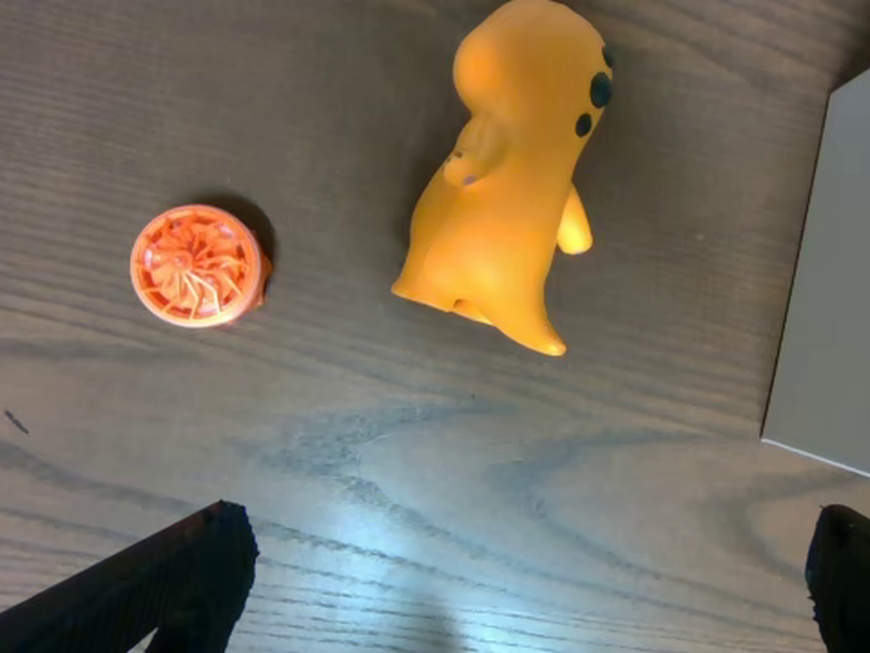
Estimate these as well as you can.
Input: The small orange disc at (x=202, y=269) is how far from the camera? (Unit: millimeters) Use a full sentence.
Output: Measured from the camera, the small orange disc at (x=202, y=269) is 245 mm away.
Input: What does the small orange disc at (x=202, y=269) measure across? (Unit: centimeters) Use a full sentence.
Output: The real width of the small orange disc at (x=202, y=269) is roughly 5.3 cm.
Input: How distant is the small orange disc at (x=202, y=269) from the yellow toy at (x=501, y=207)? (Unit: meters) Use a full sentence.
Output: The direct distance between the yellow toy at (x=501, y=207) and the small orange disc at (x=202, y=269) works out to 0.130 m.
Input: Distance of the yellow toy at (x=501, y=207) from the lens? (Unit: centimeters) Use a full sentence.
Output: The yellow toy at (x=501, y=207) sits 22.0 cm from the camera.
